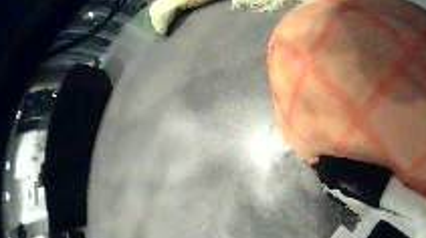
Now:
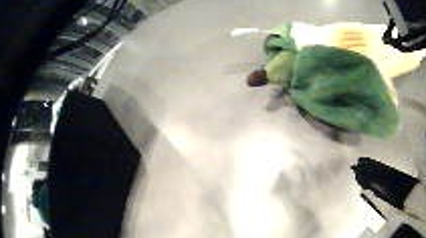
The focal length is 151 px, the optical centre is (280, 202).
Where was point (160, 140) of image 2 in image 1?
[124, 74]
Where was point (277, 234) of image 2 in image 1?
[153, 99]
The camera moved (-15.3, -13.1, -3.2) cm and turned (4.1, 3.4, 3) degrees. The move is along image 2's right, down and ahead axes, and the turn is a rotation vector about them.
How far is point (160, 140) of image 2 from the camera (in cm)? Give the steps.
In image 1: (124, 74)
Lens distortion: too large to triangulate
Depth ≈ 15.8 cm
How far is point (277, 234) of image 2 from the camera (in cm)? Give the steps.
In image 1: (153, 99)
Lens distortion: too large to triangulate
Depth ≈ 14.5 cm
